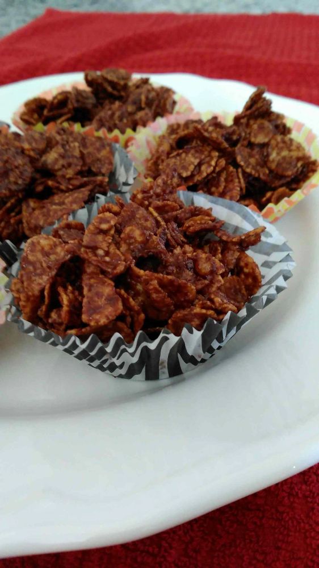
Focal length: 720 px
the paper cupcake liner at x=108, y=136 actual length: 6.7 cm
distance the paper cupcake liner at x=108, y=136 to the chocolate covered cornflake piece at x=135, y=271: 8.7 cm
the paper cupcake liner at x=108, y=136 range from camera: 25.7 cm
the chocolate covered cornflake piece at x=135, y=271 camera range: 18.6 cm
